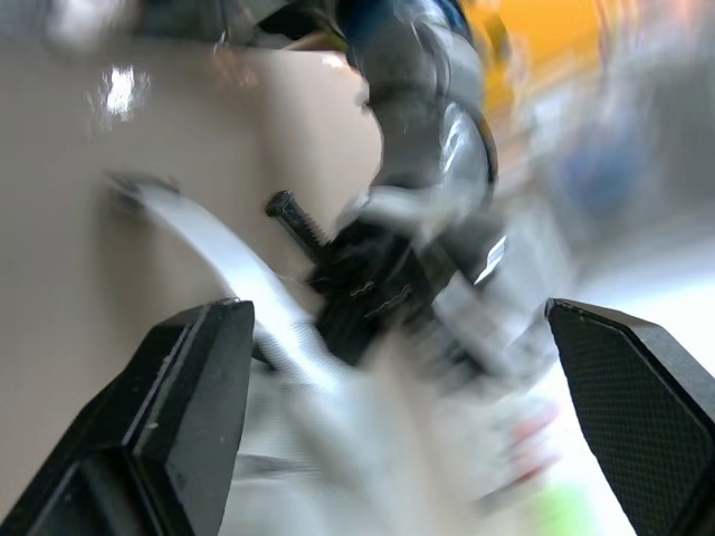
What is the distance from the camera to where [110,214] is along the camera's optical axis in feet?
0.57

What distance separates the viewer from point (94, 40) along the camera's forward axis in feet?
0.62

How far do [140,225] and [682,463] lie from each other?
0.626 ft

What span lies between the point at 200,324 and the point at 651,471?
76mm

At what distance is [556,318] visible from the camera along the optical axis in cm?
10.1

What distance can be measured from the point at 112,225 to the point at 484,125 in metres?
0.20

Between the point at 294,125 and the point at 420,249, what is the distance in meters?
0.20

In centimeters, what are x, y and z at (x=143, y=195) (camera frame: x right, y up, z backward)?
(-9.4, 3.2, -19.0)

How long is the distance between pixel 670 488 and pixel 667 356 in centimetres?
1.9

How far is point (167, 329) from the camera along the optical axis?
0.237 ft

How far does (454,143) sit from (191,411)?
0.672 feet

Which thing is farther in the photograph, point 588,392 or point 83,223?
point 83,223

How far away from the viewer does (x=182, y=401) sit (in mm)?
60

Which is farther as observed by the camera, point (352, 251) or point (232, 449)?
point (352, 251)

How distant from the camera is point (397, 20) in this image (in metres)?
0.24

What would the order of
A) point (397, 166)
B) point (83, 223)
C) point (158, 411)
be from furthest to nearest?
point (397, 166), point (83, 223), point (158, 411)

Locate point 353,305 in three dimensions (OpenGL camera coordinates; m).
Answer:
(-0.003, -0.016, -0.196)

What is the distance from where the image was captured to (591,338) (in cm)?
8.5

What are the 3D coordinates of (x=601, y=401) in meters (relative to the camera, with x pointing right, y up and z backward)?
(0.045, -0.024, -0.081)

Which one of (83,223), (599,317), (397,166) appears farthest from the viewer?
(397,166)

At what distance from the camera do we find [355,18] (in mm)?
252

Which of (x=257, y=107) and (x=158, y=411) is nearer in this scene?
(x=158, y=411)

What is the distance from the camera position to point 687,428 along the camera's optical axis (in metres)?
0.06
